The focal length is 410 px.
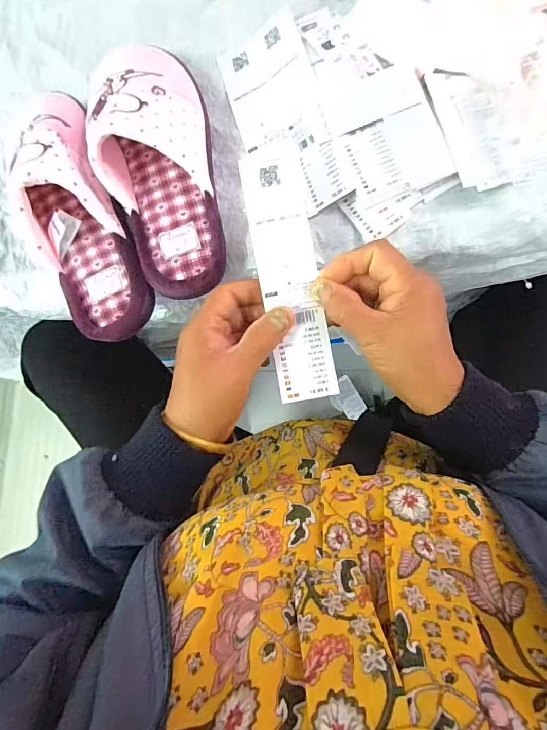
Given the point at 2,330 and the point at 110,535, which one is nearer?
the point at 110,535

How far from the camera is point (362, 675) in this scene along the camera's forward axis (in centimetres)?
15.0

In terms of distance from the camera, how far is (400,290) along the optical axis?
0.922ft

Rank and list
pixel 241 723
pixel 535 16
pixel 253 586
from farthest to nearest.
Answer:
pixel 535 16
pixel 253 586
pixel 241 723

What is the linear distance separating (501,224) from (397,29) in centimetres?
19.6

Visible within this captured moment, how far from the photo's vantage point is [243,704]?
14.8cm

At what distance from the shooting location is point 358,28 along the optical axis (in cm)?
36.9

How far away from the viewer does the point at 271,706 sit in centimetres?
14.7

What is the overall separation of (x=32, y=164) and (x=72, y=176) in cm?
2.9

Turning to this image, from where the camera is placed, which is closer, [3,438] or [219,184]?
[219,184]

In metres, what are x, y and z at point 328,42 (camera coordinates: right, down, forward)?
(0.049, -0.289, 0.369)

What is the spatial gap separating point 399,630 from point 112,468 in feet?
0.715

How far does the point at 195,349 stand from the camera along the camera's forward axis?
29.8 cm

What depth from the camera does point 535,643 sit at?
0.170 m

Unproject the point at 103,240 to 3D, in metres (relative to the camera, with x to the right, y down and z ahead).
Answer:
(-0.157, -0.115, 0.378)

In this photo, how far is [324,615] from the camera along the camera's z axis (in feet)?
0.592

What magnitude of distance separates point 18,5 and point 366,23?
37.7 centimetres

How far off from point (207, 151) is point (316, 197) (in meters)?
0.110

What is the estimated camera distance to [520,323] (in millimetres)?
520

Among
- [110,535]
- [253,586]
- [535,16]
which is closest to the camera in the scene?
[253,586]

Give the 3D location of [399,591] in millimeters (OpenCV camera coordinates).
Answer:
(58, 104, 190)

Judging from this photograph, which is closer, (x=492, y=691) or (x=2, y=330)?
(x=492, y=691)

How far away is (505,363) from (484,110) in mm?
315
